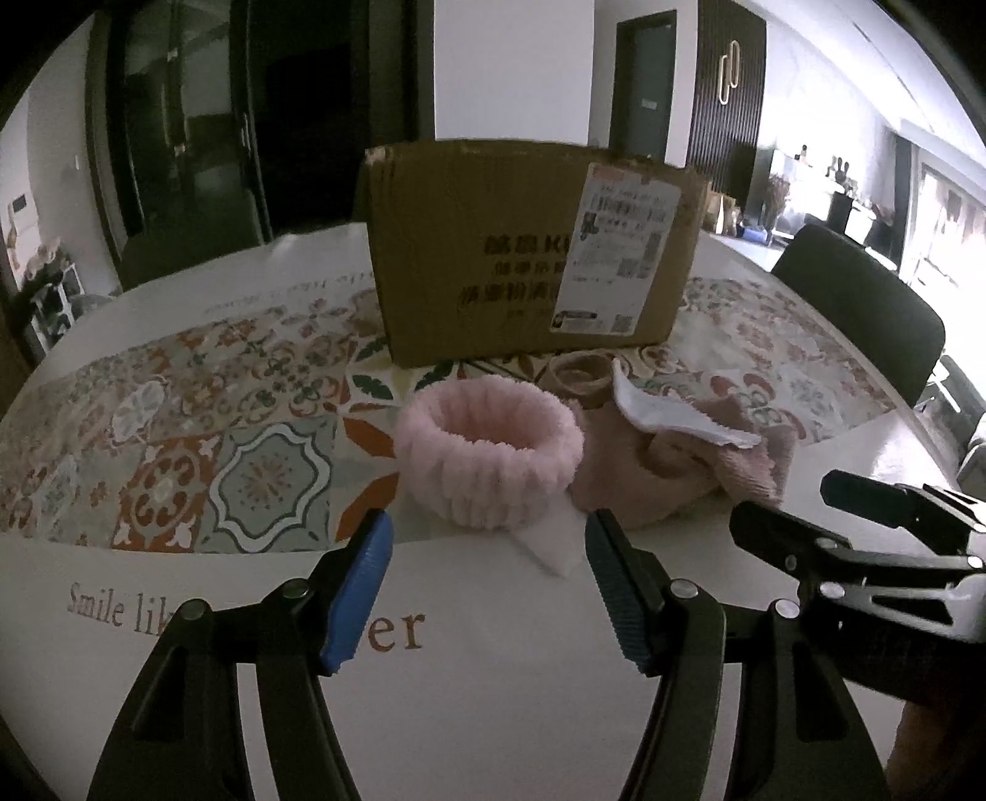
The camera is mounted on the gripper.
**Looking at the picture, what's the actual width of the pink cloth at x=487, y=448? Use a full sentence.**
Side to side, the width of the pink cloth at x=487, y=448 is about 8.0 cm.

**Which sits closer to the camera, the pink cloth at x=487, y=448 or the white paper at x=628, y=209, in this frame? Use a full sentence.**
Of the pink cloth at x=487, y=448 and the white paper at x=628, y=209, nearest the camera position is the pink cloth.

